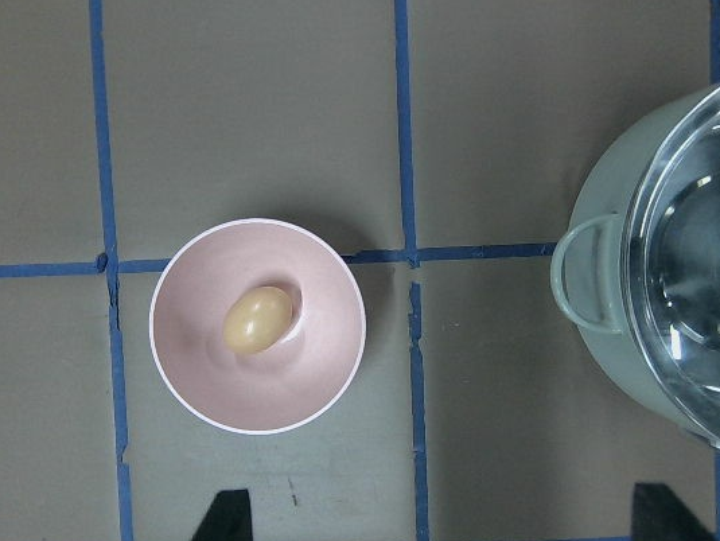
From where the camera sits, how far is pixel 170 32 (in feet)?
1.635

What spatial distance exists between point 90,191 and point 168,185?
6.2 cm

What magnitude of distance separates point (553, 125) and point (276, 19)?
23.1 centimetres

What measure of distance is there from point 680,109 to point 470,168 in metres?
0.158

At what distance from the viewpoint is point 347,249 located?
495mm

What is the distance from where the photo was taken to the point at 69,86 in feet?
1.655

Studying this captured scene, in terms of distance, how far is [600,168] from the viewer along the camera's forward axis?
0.444 m

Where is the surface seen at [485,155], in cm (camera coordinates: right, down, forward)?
(9.8, -9.0, 48.5)

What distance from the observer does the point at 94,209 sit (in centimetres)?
50.6

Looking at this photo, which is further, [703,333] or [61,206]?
[61,206]

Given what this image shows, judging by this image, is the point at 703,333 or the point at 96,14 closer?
the point at 703,333

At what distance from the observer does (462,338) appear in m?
0.490

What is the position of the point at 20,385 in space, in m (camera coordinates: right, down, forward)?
(-0.273, 0.093, 0.513)

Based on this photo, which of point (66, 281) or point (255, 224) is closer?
point (255, 224)

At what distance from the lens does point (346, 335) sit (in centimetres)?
46.1

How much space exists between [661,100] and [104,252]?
1.488 feet

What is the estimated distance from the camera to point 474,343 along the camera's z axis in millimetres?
489

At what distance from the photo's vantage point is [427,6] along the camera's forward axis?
485mm

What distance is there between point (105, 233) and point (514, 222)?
0.324m

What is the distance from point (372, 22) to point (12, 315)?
369 mm

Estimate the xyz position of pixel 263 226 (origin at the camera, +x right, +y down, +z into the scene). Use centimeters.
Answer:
(-6.6, -3.0, 43.2)
